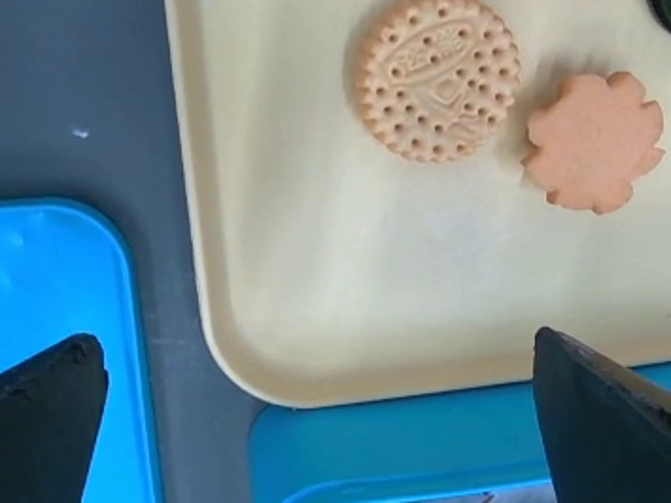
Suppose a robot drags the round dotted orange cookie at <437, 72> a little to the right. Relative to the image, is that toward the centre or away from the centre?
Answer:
Away from the centre.
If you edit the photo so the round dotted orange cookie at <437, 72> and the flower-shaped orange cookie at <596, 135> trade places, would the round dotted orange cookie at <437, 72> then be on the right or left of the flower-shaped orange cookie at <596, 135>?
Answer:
Right.
